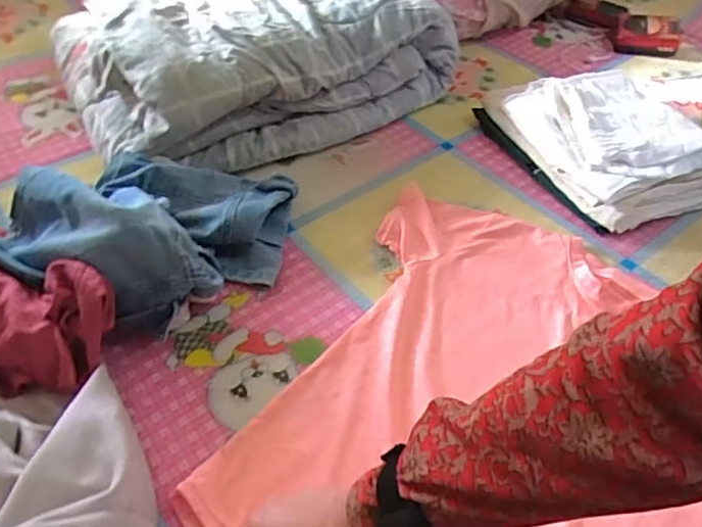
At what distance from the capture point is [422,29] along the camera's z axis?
912mm

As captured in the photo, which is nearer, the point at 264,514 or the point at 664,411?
the point at 664,411

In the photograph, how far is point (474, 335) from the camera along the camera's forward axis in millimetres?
661

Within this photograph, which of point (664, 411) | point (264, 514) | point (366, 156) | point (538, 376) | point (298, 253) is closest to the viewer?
point (664, 411)

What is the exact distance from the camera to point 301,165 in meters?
0.879

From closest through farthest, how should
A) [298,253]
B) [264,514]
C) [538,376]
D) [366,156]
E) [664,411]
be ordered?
[664,411], [538,376], [264,514], [298,253], [366,156]

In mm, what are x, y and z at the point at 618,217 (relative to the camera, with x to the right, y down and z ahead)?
(360, -62, 763)

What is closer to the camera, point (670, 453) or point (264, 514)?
point (670, 453)

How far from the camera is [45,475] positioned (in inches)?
18.68

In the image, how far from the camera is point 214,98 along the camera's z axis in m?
0.803

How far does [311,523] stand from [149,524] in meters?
0.161

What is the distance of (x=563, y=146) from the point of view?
2.695 ft

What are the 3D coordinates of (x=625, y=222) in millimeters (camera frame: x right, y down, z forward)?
(372, -56, 767)

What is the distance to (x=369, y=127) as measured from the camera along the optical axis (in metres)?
0.953

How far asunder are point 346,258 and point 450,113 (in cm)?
39.2

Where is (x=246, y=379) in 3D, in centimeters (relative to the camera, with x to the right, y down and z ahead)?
(-11.5, 12.7, 63.4)

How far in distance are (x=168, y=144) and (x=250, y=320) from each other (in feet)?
0.982

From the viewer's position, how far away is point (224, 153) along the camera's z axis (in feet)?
2.855

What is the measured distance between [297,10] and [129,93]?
0.288m

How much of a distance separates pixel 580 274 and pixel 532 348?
14.1 centimetres

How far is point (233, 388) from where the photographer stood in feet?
2.052

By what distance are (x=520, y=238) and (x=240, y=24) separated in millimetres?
520

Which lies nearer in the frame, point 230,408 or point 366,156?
point 230,408
